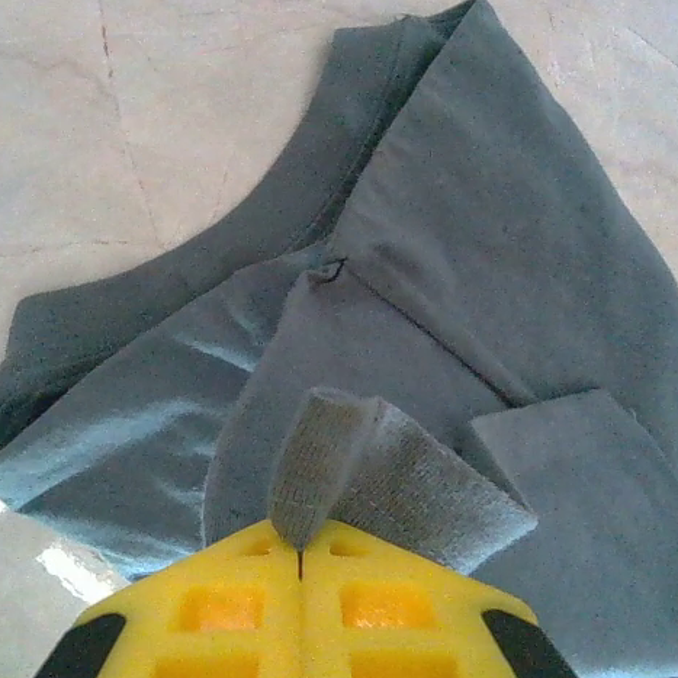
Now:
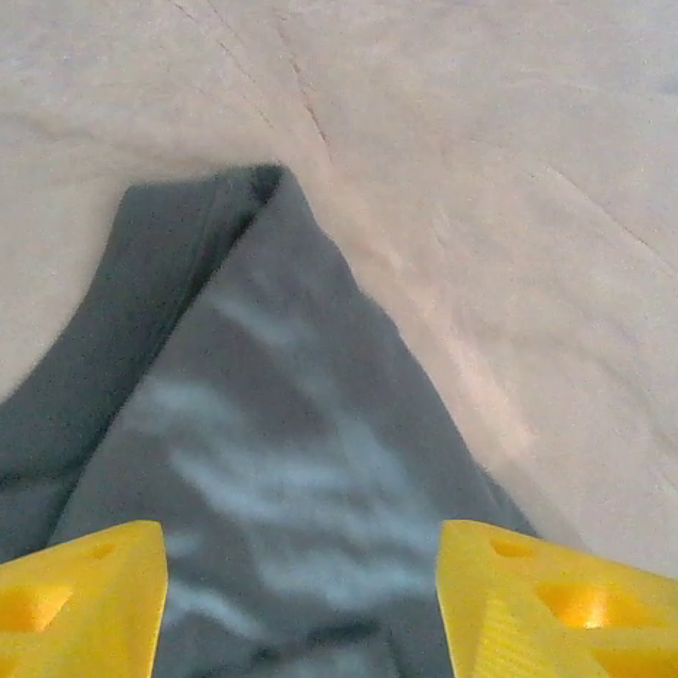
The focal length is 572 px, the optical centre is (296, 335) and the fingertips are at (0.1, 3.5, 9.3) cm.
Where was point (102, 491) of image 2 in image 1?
[330, 263]
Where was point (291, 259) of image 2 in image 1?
[485, 63]
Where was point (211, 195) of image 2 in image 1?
[400, 33]
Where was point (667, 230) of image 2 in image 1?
out of view
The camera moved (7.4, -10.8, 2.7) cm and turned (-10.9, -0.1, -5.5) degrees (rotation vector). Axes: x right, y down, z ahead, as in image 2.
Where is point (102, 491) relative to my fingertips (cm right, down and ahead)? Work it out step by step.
Match in image 1: (330, 263)
Lens distortion: small
Corrected for the turn = (330, 263) rotated by (10.9, 0.1, 5.5) degrees = (345, 152)
Parallax in y = 152 - 491 = -339 px
Pixels from centre = 152 - 335 = -183 px
Depth = (focal length * move down - pixels from centre * move ahead) / parallax = (572 * (-10.8) - (-183) * 2.7) / (-339) = (-6177.6 - (-494.1)) / (-339) = -5683.5 / (-339) = 16.8 cm
Right of the camera = (x - centre x) * depth / focal length = (102 - 296) * 16.8 / 572 = -5.7 cm
Down from the camera = (y - centre y) * depth / focal length = (491 - 335) * 16.8 / 572 = 4.6 cm
Offset = (right, down, depth) - fingertips = (-5.7, 4.6, 16.8) - (0.1, 3.5, 9.3) = (-5.8, 1.1, 7.5) cm
Between the fingers? no
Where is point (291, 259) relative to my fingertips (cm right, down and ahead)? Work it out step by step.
Match in image 1: (485, 63)
Lens distortion: small
Corrected for the turn = (485, 63) rotated by (10.9, 0.1, 5.5) degrees = (542, -63)
Parallax in y = -63 - 259 = -322 px
Pixels from centre = -63 - 335 = -398 px
Depth = (focal length * move down - pixels from centre * move ahead) / parallax = (572 * (-10.8) - (-398) * 2.7) / (-322) = (-6177.6 - (-1074.6)) / (-322) = -5103 / (-322) = 15.8 cm
Right of the camera = (x - centre x) * depth / focal length = (291 - 296) * 15.8 / 572 = -0.1 cm
Down from the camera = (y - centre y) * depth / focal length = (259 - 335) * 15.8 / 572 = -2.1 cm
Offset = (right, down, depth) - fingertips = (-0.1, -2.1, 15.8) - (0.1, 3.5, 9.3) = (-0.2, -5.6, 6.5) cm
Between the fingers? no
